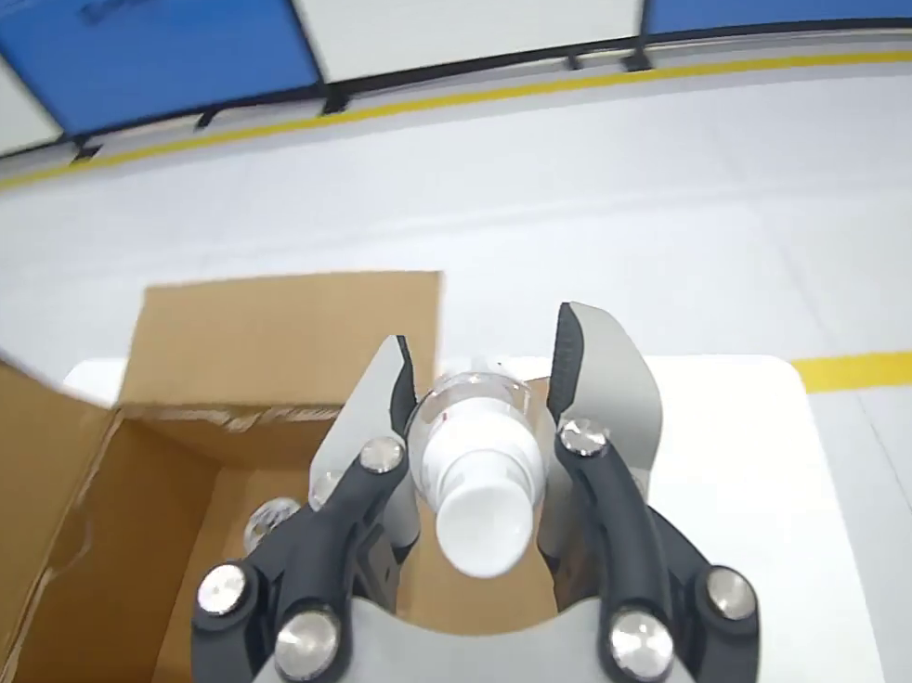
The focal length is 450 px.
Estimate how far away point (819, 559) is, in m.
0.384
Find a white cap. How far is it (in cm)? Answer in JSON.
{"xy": [486, 512], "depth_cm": 8.2}
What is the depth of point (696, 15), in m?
1.938
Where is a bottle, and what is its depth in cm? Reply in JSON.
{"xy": [477, 464], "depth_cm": 8.4}
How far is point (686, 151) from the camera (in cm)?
167.7
